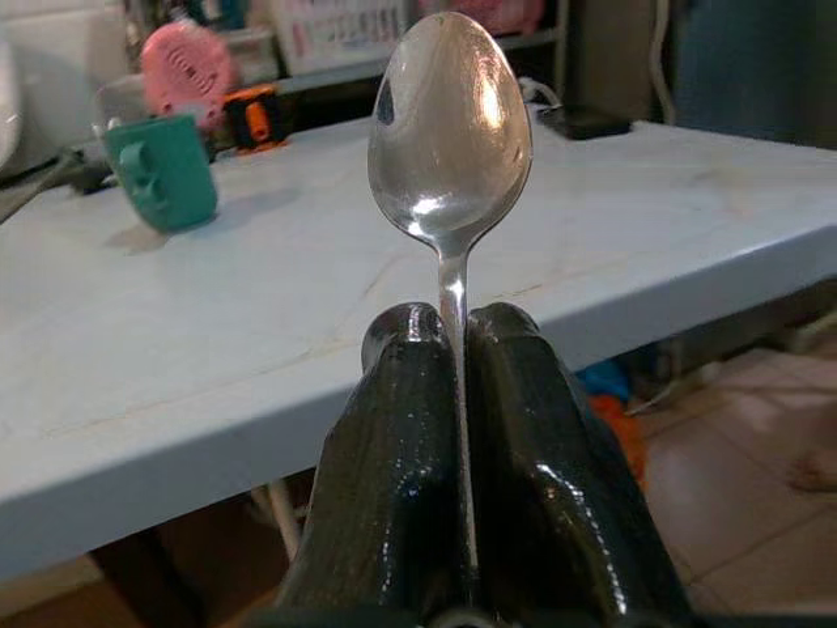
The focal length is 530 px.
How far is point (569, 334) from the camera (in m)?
0.27
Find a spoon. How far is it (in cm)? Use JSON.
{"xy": [451, 134], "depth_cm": 12.0}
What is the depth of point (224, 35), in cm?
82.3
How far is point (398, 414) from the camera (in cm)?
6.4
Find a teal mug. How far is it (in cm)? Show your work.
Position in the image: (158, 160)
Edges: (123, 187), (206, 159)
Span in the image = √((206 − 123)² + (187 − 159)²) = 88 px
Real span ≈ 7.3 cm
Depth = focal length × real span / span in the image = 530 × 7.3 / 88 = 44.0 cm
